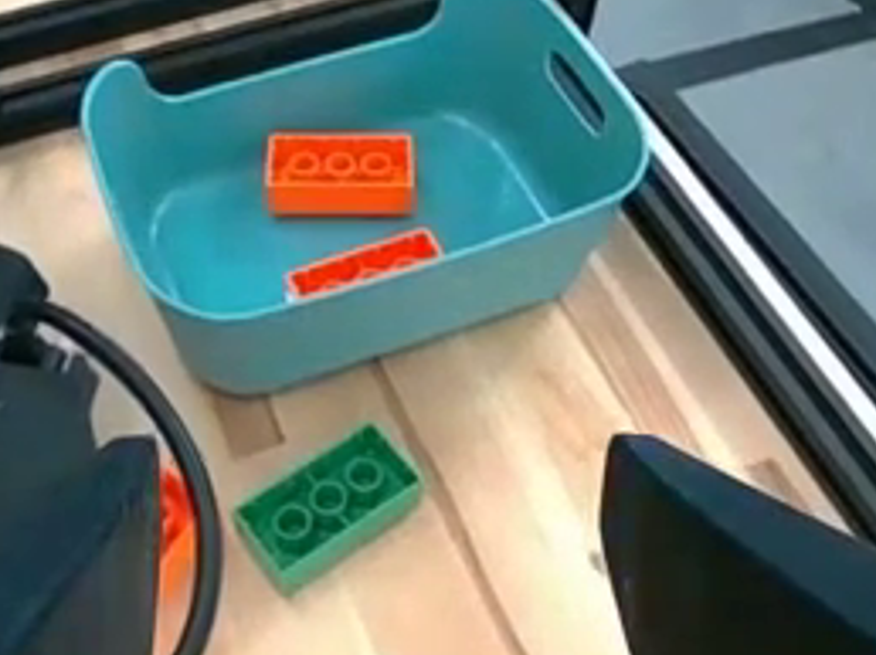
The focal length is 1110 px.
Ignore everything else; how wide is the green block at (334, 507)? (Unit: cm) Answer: 3.7
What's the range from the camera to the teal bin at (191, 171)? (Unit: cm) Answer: 50.8
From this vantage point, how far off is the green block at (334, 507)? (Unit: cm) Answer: 41.1
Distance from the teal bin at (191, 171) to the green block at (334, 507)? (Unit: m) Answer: 0.178
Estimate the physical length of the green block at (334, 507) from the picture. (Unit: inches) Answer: 2.7
